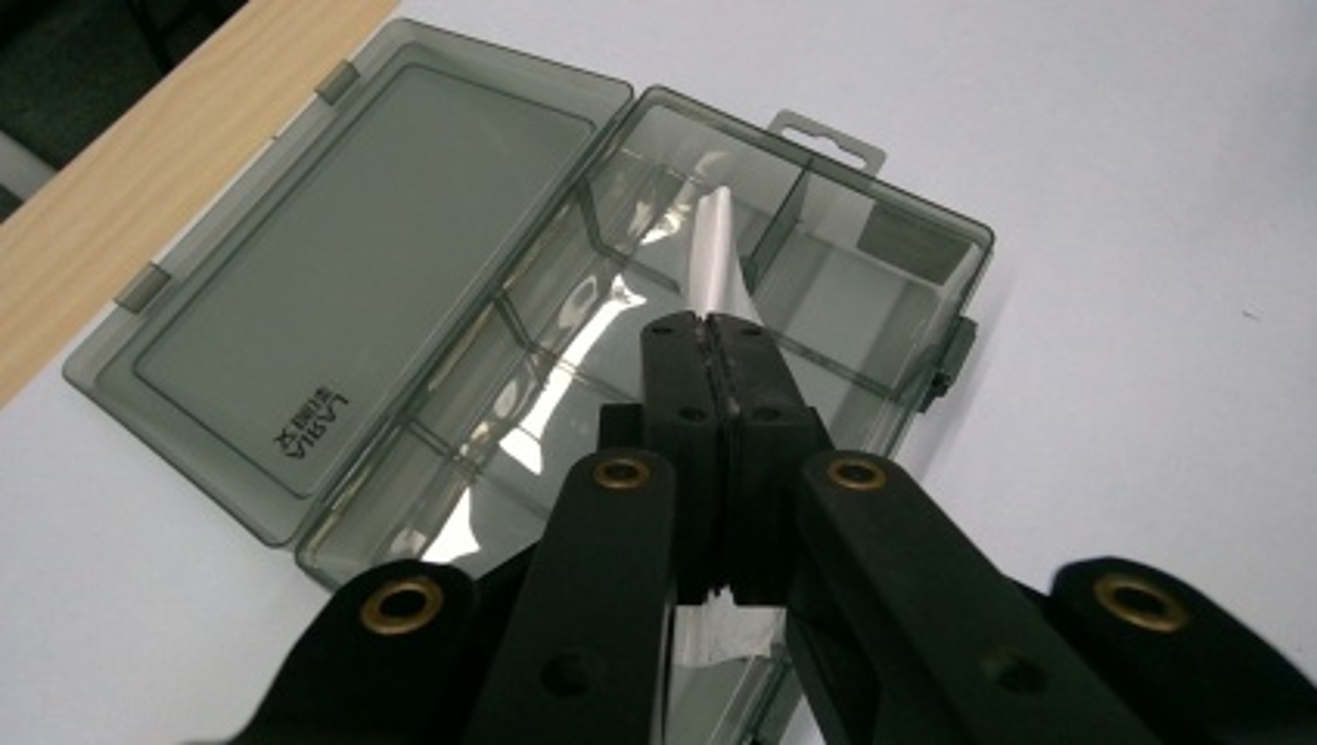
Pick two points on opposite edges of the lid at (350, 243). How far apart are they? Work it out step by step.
True span ≈ 19.9 cm
Opposite edges: (172, 459), (508, 53)
Span in pixels = √((508 − 172)² + (459 − 53)²) = 527 px
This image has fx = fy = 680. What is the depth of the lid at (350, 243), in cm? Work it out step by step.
Distance = focal length × true span / span in pixels = 680 × 19.9 / 527 = 25.7 cm
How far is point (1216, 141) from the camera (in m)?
0.271
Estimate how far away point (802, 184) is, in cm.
23.2
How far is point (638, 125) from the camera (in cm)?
25.4
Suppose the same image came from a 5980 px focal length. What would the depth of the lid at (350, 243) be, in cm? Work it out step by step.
Distance = focal length × true span / span in pixels = 5980 × 19.9 / 527 = 225.8 cm
